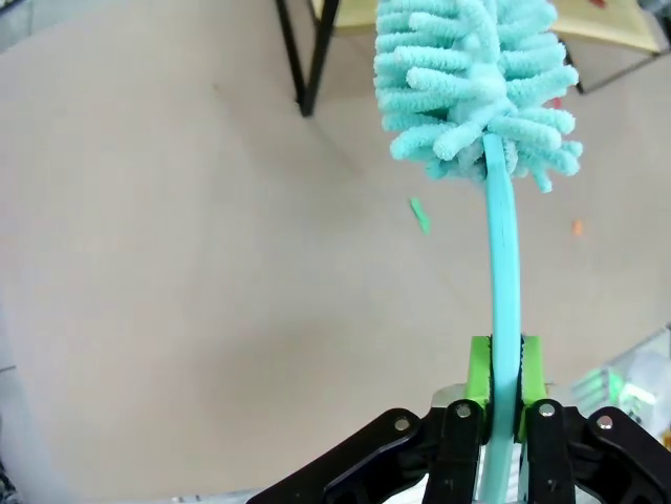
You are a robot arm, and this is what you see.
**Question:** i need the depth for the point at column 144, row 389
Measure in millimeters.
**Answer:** 304

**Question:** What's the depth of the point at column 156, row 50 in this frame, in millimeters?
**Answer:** 310

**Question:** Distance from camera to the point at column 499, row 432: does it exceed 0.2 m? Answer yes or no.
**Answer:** No.

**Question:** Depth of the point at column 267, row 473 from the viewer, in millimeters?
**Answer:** 332

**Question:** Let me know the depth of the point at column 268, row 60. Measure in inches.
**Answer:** 13.7

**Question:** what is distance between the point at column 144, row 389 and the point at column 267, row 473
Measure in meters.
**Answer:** 0.144

